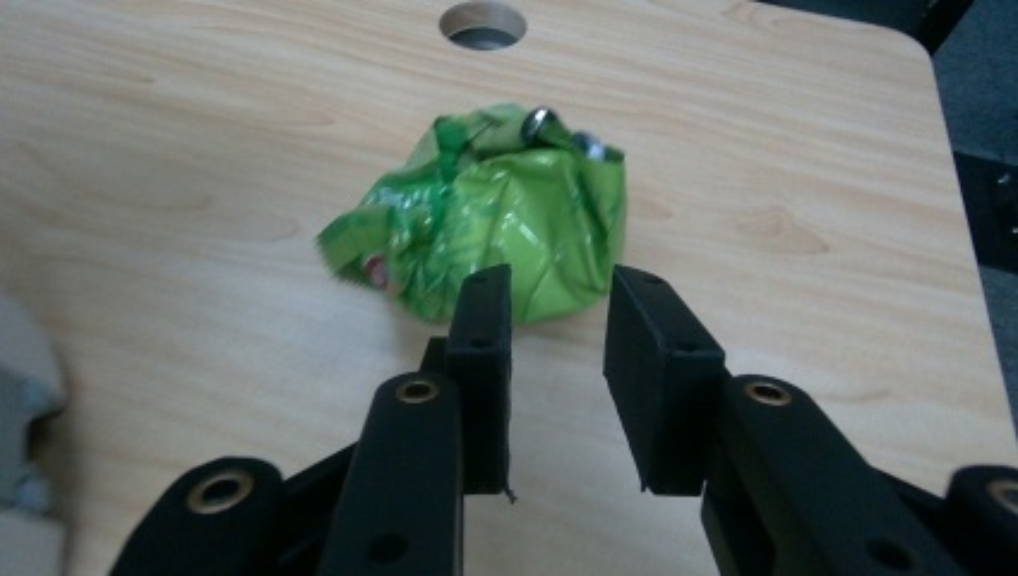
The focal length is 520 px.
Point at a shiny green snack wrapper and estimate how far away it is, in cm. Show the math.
Location: (502, 195)
Opposite edges: (354, 210), (626, 217)
Span in the image = √((626 − 354)² + (217 − 210)²) = 272 px
Real span ≈ 9.1 cm
Distance = focal length × real span / span in the image = 520 × 9.1 / 272 = 17.4 cm
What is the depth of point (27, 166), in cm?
22.7
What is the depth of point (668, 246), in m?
0.219
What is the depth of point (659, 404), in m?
0.078
